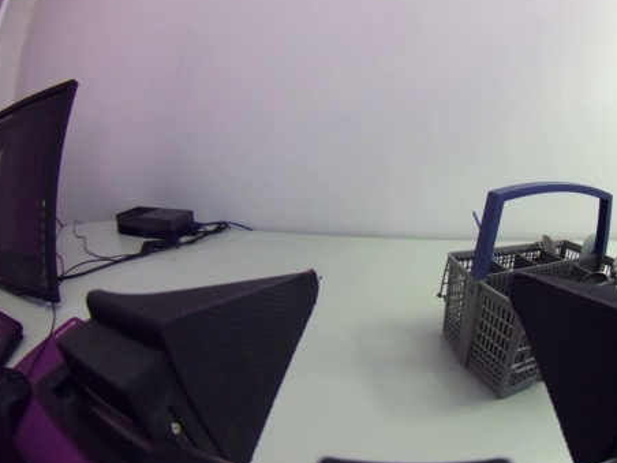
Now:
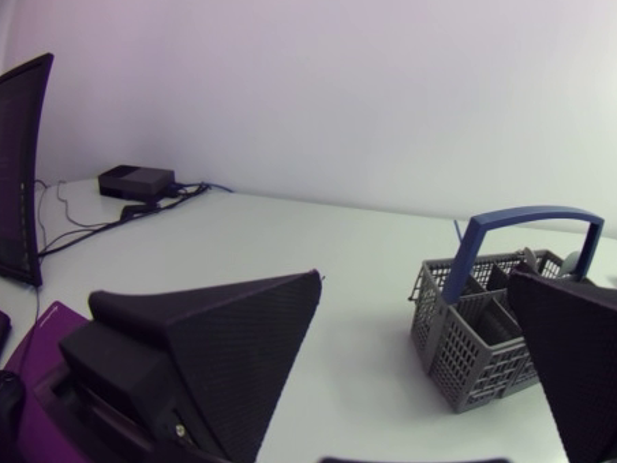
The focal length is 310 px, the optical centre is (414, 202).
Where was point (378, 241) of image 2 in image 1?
[400, 261]
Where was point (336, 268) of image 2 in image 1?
[360, 287]
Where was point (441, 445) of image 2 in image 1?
[488, 430]
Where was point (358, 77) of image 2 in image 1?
[366, 110]
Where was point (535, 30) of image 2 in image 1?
[524, 50]
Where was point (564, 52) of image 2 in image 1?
[553, 67]
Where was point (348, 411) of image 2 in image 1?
[385, 406]
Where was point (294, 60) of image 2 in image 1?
[304, 99]
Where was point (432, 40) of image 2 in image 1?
[430, 70]
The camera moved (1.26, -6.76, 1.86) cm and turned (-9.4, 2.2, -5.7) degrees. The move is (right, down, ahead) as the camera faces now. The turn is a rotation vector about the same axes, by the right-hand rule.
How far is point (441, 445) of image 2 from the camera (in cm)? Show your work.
In image 1: (488, 430)
Lens distortion: too large to triangulate
Depth by eye ~ 24.1 cm
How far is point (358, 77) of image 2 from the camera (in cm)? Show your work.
In image 1: (366, 110)
Lens distortion: too large to triangulate
Depth by eye ~ 67.7 cm
